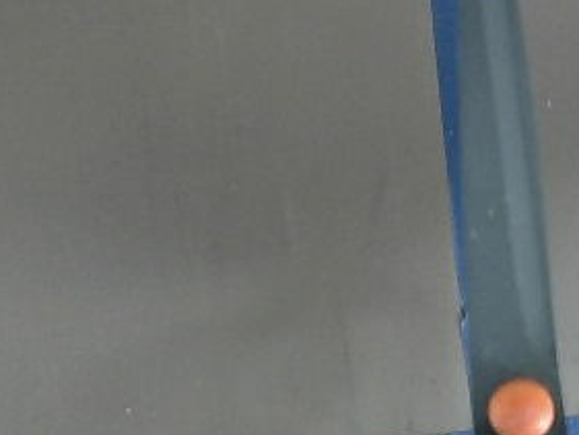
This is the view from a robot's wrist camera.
the spot at pixel (x=373, y=390) compared to the spot at pixel (x=526, y=203), nearer - The spot at pixel (x=526, y=203)
the spot at pixel (x=122, y=170) depth value - 351 mm
the spot at pixel (x=373, y=390)–the spot at pixel (x=50, y=48) distance - 164 mm
